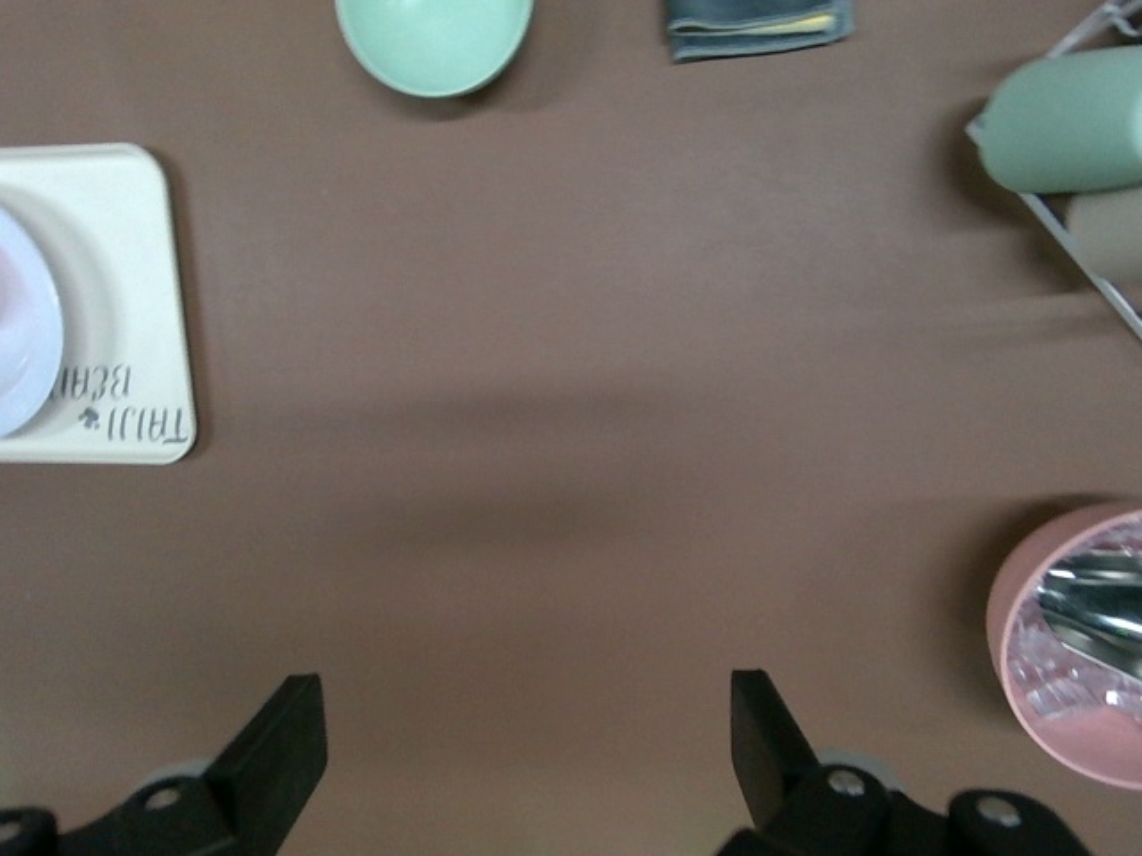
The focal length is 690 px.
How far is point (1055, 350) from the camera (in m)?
0.496
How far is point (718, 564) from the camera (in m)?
0.562
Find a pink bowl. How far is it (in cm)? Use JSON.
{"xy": [1096, 744], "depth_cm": 48.5}
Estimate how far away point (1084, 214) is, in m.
0.422
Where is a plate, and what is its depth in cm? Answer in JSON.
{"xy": [29, 298], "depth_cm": 59.9}
